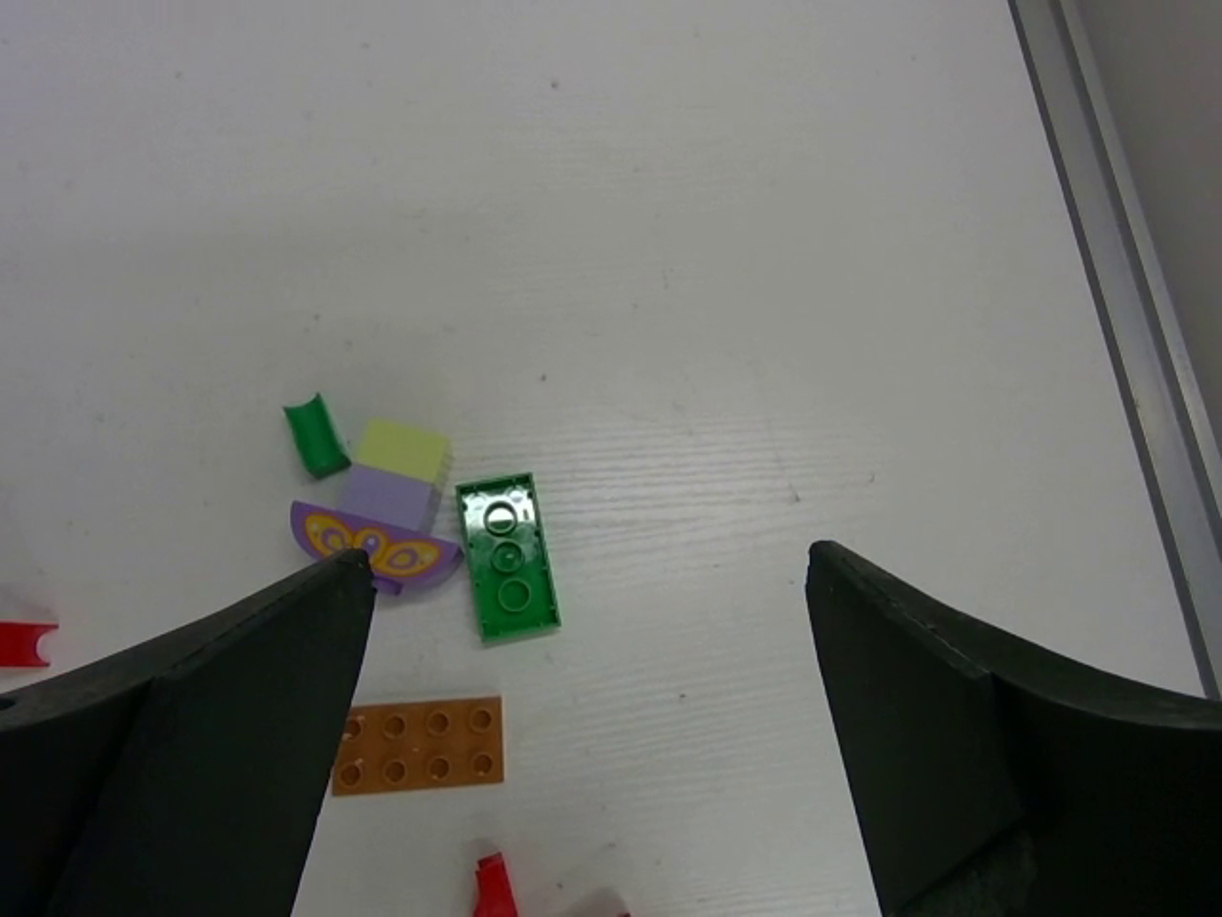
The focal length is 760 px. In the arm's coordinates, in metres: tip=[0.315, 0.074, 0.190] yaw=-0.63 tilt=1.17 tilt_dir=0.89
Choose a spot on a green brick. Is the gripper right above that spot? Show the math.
Green brick: pixel (499, 511)
Going straight down, the gripper lands at: (558, 630)
Offset right in the image ~ -0.025 m
Offset up in the image ~ 0.048 m
Image right, in the arm's axes = (cos(yaw), sin(yaw)) = (cos(-0.63), sin(-0.63)) = (0.808, -0.589)
Image up, in the arm's axes = (-sin(yaw), cos(yaw)) = (0.589, 0.808)
Move = offset right * image right + offset up * image up = -0.025 * (0.808, -0.589) + 0.048 * (0.589, 0.808) = (0.008, 0.054) m
Goal = tip + move = (0.315, 0.074) + (0.008, 0.054) = (0.323, 0.128) m
Length of the move = sqrt(0.008**2 + 0.054**2) = 0.055 m
Lined up (within 0.02 m)? 0.055 >= 0.02, so no
